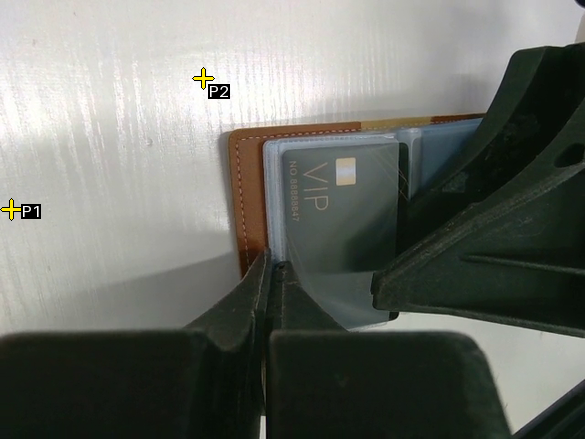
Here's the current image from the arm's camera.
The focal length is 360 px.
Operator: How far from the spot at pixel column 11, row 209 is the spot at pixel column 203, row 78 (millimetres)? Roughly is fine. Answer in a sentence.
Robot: As the crow flies, the spot at pixel column 203, row 78 to the spot at pixel column 11, row 209 is 76mm.
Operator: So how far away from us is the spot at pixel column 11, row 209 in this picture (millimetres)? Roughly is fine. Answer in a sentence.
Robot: From where the picture was taken, the spot at pixel column 11, row 209 is about 108mm away.
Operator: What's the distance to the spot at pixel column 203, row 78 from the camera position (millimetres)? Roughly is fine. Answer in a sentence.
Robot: The range from the camera to the spot at pixel column 203, row 78 is 130mm.
